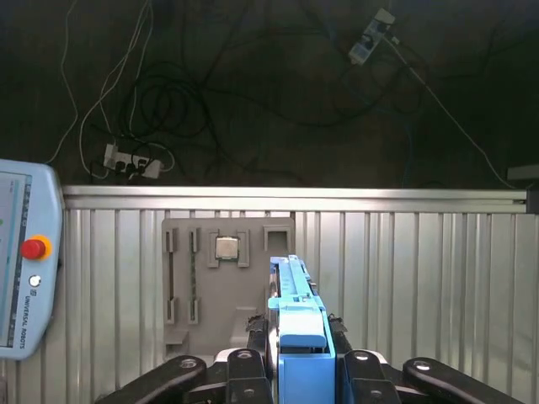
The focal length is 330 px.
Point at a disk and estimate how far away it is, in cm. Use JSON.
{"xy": [296, 331], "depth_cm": 12.5}
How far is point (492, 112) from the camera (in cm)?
137.5
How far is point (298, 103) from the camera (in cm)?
135.4
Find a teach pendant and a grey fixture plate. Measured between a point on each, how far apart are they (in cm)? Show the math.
Teach pendant: pixel (24, 282), depth ≈ 48.8 cm
Grey fixture plate: pixel (221, 279), depth ≈ 52.0 cm
Difference in the image plane ≈ 28.7 cm
Depth difference = 52.0 − 48.8 = 3.2 cm
Total distance = √(difference in the image plane² + depth difference²) = √(28.7² + 3.2²) = 28.9 cm
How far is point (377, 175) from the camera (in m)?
1.38
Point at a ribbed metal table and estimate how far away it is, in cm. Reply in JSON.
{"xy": [421, 279], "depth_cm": 53.4}
